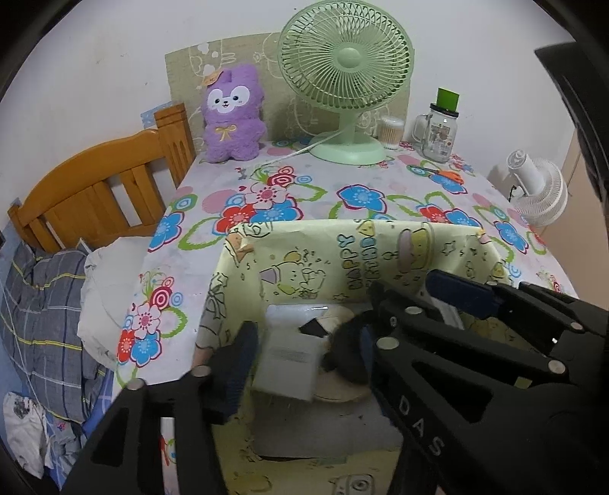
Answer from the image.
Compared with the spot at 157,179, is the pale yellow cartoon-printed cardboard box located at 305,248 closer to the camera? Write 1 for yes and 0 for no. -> 1
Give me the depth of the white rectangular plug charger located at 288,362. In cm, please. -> 16.8
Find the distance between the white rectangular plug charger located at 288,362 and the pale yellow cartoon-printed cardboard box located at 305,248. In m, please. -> 0.087
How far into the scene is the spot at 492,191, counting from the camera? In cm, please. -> 39.7
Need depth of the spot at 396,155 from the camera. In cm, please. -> 46.8
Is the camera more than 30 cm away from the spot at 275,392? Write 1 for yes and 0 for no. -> 0
